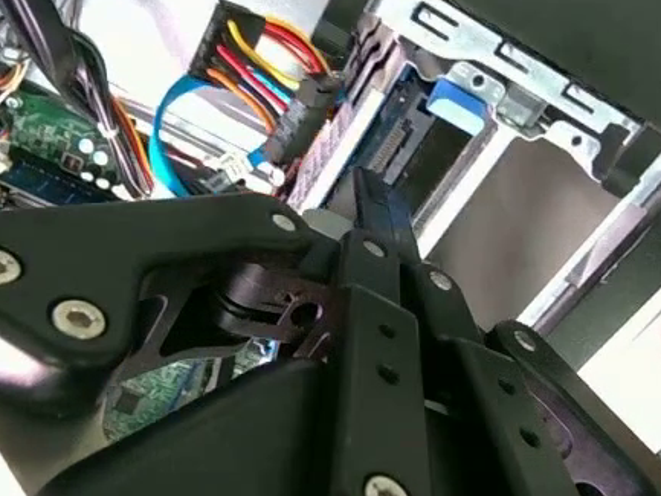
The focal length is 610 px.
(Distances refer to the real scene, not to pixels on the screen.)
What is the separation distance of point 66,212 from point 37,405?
29 mm

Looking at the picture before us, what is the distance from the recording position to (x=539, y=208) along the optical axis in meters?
0.26

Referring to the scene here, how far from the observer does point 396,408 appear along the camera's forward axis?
78 millimetres

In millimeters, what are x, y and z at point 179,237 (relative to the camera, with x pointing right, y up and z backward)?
(-24, 2, -94)

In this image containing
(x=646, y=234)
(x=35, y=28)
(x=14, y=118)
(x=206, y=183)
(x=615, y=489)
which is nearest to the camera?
(x=615, y=489)

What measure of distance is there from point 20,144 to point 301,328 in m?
0.28

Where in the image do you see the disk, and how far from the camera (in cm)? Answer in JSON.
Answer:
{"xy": [457, 98], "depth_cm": 17.0}

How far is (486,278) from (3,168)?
0.25 m

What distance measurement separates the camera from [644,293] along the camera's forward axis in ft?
0.61

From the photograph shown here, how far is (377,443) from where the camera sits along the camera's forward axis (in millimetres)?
70

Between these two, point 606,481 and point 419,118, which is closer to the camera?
point 606,481

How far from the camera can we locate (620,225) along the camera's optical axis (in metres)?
0.18

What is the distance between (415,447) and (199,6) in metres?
0.29

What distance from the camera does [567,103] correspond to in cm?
16.3

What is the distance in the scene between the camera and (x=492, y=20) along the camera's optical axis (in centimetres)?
14.8

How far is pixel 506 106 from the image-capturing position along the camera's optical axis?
17.8 cm

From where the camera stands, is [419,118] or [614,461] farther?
[419,118]

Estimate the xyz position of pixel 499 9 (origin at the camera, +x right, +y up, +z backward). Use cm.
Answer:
(4.1, 5.8, -14.7)
